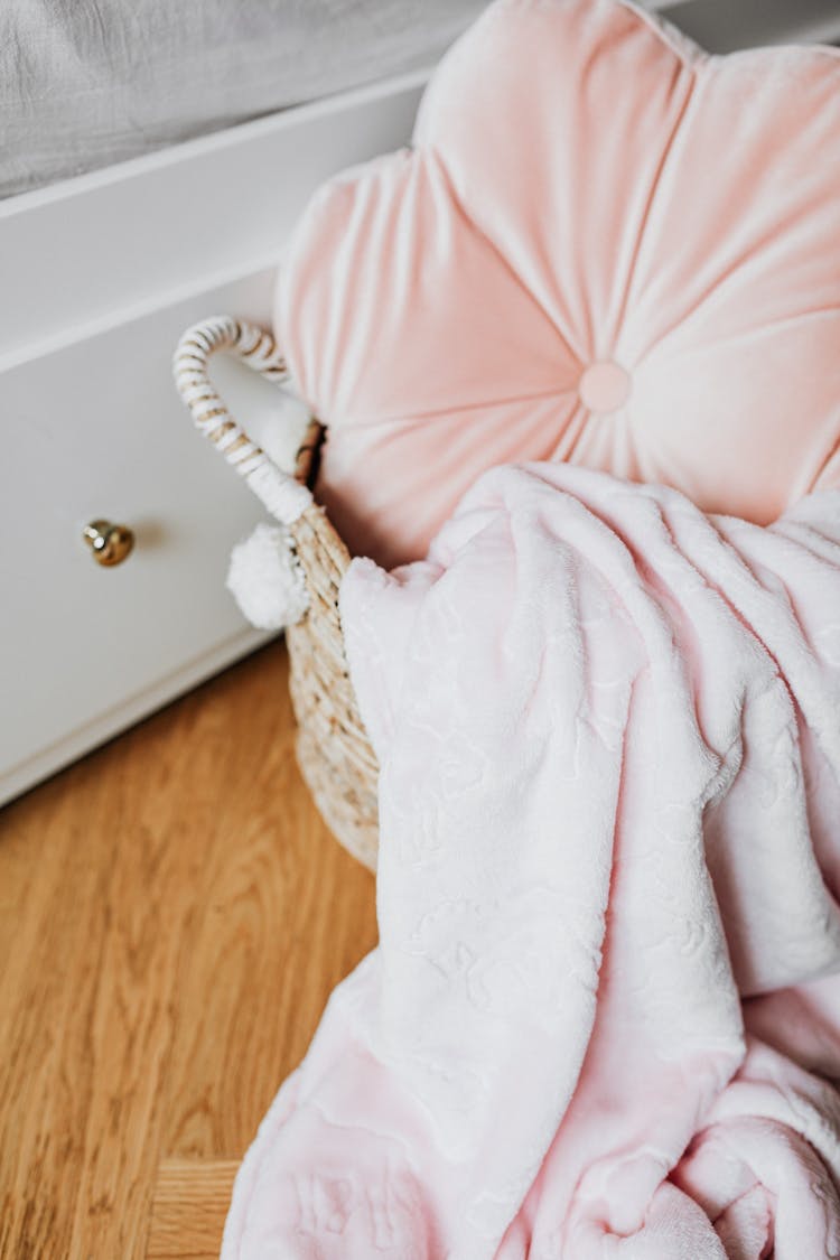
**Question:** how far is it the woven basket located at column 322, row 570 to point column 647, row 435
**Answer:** 0.211 m

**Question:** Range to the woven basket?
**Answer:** 0.937 m

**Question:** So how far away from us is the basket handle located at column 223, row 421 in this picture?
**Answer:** 0.944 m

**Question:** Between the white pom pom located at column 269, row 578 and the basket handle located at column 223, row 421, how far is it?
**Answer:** 0.095 m

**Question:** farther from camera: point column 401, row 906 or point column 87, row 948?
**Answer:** point column 87, row 948

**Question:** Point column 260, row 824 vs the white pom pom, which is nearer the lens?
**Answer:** the white pom pom

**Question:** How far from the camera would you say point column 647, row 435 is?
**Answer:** 0.986 m

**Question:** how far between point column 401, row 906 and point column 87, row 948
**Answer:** 0.293 m

